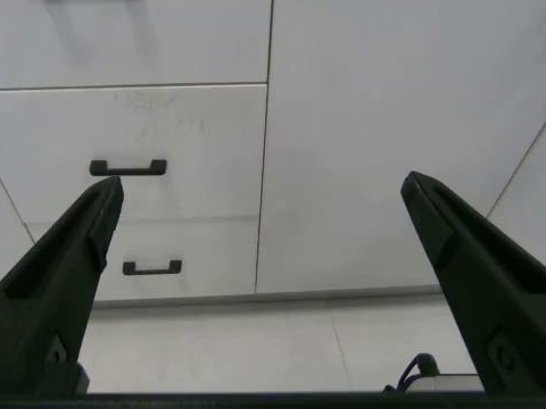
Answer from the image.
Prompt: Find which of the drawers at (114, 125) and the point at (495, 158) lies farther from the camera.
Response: Of the drawers at (114, 125) and the point at (495, 158), the one with the larger depth is the point at (495, 158).

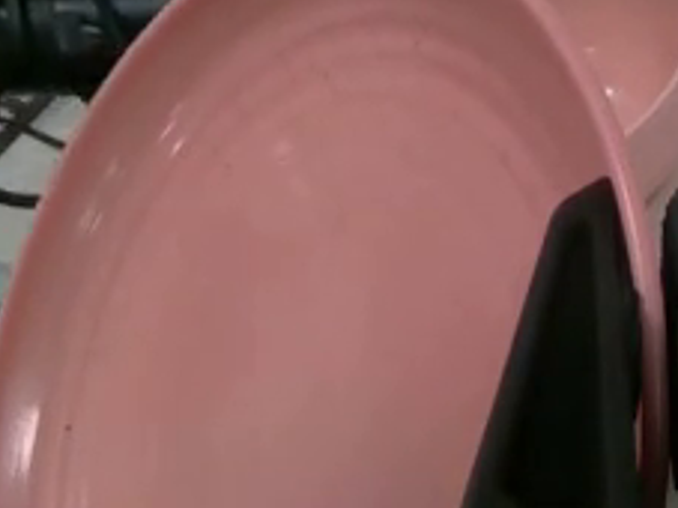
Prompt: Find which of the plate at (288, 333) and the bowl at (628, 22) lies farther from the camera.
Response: Of the plate at (288, 333) and the bowl at (628, 22), the one with the larger depth is the bowl.

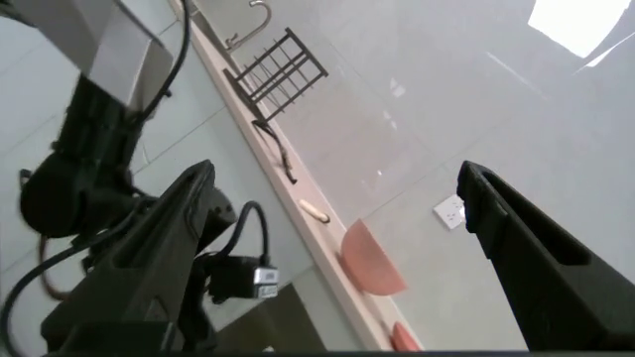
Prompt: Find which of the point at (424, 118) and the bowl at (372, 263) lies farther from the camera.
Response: Of the point at (424, 118) and the bowl at (372, 263), the one with the larger depth is the point at (424, 118).

